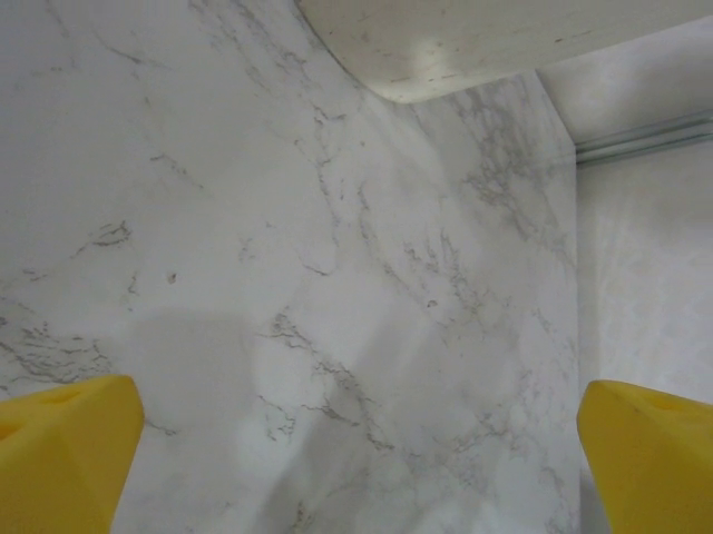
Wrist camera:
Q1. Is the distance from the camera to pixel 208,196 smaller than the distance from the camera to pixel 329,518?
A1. Yes

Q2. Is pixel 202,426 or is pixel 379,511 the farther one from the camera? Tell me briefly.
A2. The more distant is pixel 379,511.

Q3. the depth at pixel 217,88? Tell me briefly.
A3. I'd say 19.8 cm.

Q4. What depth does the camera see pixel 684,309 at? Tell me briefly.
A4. 60.9 cm or so.

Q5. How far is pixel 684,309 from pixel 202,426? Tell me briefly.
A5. 68.3 cm or so.

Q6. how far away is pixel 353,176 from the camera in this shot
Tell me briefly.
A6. Roughly 26.8 cm.

